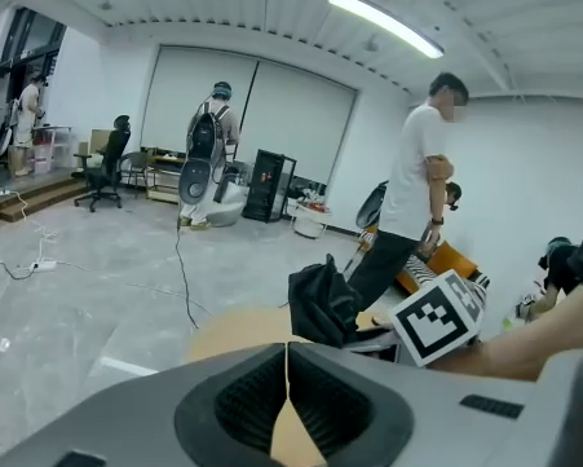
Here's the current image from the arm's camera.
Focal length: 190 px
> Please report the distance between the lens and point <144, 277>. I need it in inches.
Around 45.7 inches.
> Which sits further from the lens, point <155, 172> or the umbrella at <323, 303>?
Point <155, 172>.
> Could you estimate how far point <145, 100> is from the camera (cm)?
Around 240.3 centimetres.
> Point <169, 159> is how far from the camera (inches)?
Around 98.1 inches.
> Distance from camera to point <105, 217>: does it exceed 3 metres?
No.
